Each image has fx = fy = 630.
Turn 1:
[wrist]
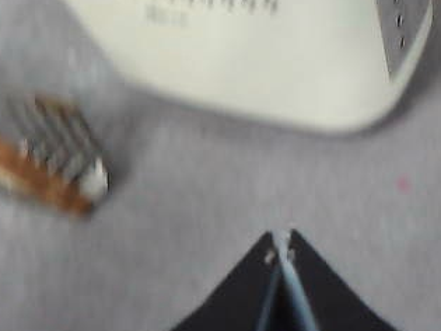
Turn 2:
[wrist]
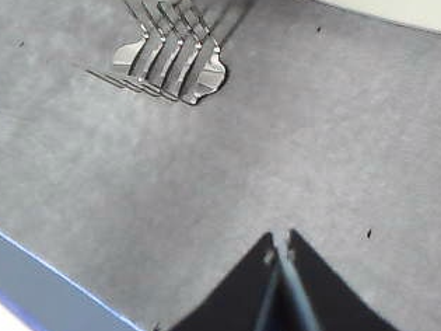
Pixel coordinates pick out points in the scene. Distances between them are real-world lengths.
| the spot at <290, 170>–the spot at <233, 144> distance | 2.1in |
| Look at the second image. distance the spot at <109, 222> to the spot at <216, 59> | 6.1in |
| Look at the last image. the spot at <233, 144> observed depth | 18.8in |
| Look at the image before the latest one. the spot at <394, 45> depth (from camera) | 15.3in |
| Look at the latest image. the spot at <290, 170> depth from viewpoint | 17.7in |
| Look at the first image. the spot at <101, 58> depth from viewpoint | 22.8in |
